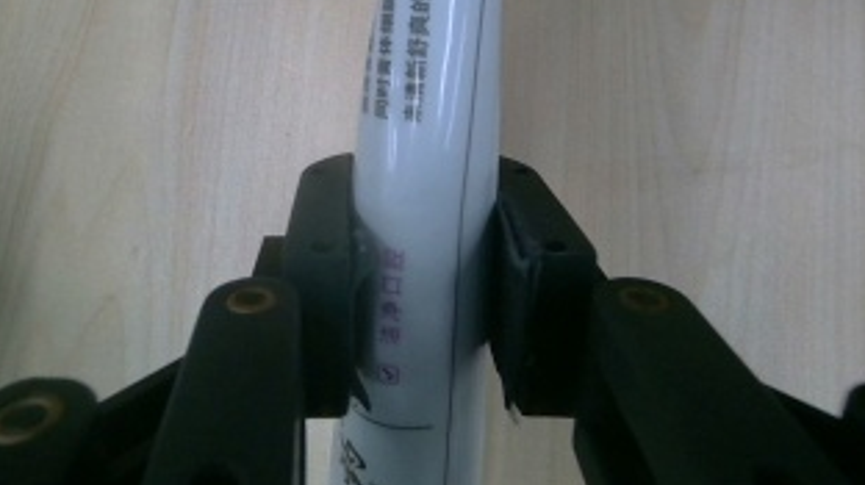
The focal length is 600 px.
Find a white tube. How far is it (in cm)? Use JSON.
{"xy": [408, 453], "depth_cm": 8.3}
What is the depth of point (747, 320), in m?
0.169
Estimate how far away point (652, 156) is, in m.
0.177
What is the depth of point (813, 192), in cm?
17.3
